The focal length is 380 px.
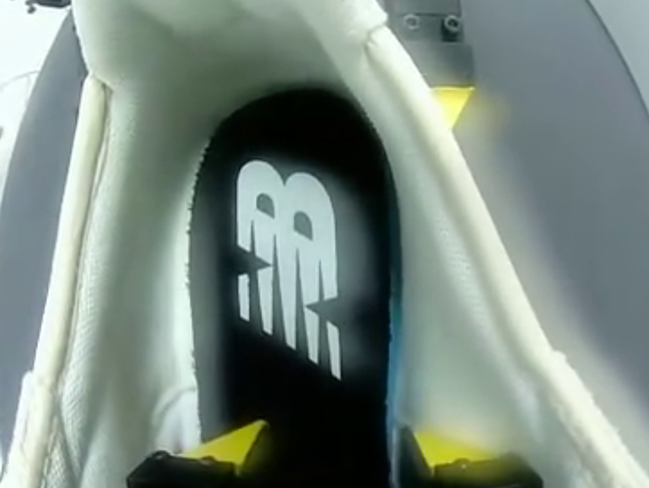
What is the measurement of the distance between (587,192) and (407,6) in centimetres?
11.7

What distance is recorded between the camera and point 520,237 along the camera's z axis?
0.138m

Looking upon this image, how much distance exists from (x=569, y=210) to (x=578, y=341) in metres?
0.056

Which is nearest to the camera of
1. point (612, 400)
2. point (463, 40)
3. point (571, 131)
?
point (463, 40)

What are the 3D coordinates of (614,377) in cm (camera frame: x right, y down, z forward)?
(12.7, 5.5, 12.2)

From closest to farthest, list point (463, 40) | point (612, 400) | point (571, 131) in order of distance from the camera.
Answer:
point (463, 40)
point (612, 400)
point (571, 131)

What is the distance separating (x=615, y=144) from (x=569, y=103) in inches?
1.29

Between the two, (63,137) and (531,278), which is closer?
(531,278)

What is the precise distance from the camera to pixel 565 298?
0.431ft

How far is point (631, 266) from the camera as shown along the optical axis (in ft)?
0.436

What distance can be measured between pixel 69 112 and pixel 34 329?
11.5 centimetres

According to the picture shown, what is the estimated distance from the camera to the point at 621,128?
150 millimetres

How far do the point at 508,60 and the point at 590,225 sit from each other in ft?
0.297

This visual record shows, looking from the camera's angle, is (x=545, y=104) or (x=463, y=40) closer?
(x=463, y=40)

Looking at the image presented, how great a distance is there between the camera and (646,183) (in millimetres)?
142

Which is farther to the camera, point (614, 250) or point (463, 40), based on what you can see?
point (614, 250)

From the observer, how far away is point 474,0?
0.558 feet

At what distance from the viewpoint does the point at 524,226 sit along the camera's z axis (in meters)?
0.139

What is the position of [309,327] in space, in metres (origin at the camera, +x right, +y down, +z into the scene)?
(-0.004, 0.024, 0.106)

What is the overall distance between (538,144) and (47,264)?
0.233 meters

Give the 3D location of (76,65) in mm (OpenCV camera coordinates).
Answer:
(-148, -111, 173)

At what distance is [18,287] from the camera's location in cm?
14.4

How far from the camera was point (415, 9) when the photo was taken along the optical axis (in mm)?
88
